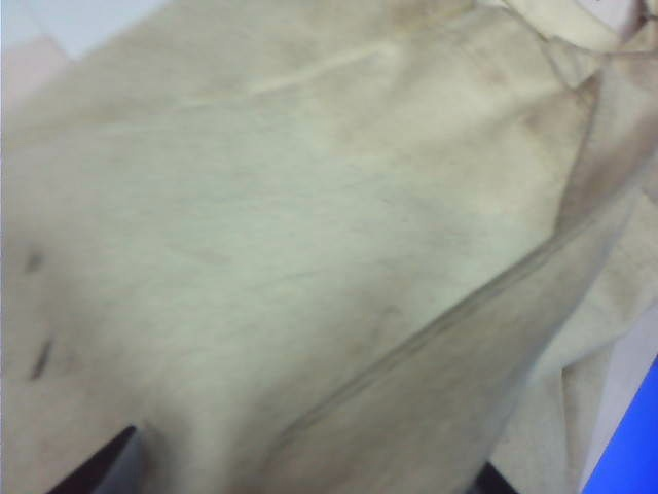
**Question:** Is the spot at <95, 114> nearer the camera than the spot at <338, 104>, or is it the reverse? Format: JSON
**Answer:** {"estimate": "spot at <95, 114>"}

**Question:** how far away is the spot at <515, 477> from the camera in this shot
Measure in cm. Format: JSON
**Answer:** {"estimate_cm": 21.4}

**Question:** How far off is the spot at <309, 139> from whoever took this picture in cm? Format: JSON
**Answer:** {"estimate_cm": 21.0}

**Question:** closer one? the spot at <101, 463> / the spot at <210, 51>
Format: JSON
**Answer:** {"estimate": "spot at <101, 463>"}

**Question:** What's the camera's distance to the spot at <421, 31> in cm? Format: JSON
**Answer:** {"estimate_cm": 22.8}

